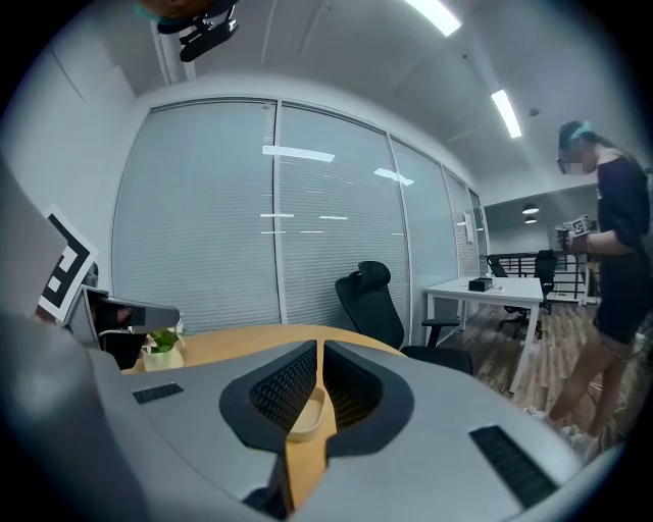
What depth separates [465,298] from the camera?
951 millimetres

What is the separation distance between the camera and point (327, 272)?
0.985m

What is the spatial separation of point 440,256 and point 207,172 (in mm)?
2194

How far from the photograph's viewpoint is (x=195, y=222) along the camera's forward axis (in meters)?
0.695

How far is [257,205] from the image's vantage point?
0.829 meters

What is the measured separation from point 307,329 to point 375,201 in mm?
1053

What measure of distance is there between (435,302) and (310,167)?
5.320ft

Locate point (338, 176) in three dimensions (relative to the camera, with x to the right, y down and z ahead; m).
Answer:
(0.101, -0.633, 1.027)

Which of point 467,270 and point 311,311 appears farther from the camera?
point 467,270

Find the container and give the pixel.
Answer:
(305, 412)

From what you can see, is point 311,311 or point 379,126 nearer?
point 311,311

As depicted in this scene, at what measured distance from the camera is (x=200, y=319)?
69.5 centimetres

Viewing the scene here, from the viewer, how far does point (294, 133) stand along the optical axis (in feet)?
2.967

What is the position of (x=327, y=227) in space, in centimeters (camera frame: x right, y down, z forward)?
(1.8, -23.7, 98.9)

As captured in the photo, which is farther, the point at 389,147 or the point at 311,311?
the point at 389,147

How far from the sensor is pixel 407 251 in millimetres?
1268

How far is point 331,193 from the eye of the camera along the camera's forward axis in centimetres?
100.4

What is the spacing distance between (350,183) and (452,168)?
90.13 inches
